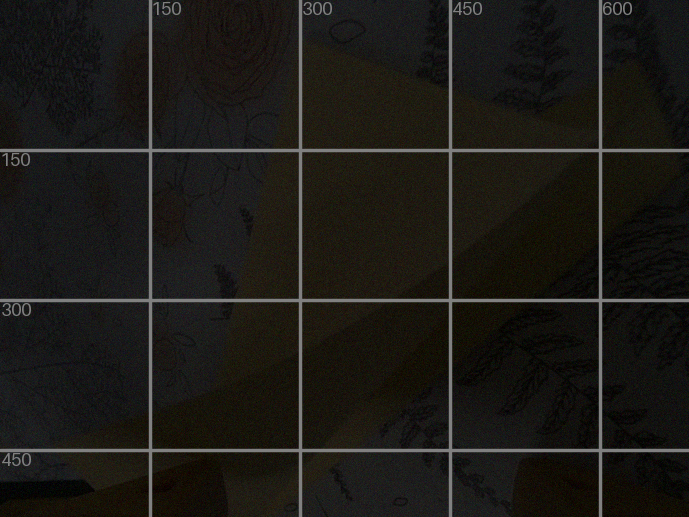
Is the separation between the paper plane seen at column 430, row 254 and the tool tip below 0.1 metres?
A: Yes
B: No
A
